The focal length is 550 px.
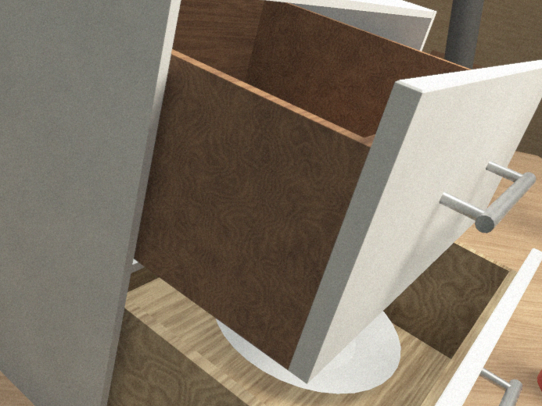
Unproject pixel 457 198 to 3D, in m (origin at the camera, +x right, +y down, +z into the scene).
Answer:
(0.113, -0.003, 0.333)

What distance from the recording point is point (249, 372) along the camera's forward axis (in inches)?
19.97

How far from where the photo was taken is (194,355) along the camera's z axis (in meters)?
0.332

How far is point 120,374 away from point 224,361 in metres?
0.153

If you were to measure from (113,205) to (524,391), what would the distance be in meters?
0.511

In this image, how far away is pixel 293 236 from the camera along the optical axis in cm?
26.4

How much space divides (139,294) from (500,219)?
0.369m

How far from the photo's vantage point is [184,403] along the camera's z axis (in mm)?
341

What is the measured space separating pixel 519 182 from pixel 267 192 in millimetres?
219

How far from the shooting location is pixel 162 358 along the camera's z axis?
34.3 cm

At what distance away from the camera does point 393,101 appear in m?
0.218

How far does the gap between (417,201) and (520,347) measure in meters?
0.488

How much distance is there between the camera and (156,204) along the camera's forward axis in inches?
12.33

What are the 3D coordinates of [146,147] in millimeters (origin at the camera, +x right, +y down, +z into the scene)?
(-66, -29, 292)

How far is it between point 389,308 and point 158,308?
264mm

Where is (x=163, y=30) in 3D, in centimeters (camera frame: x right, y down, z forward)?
(-5.2, -8.3, 26.5)

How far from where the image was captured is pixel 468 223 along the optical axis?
498mm

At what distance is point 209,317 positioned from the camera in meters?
0.561
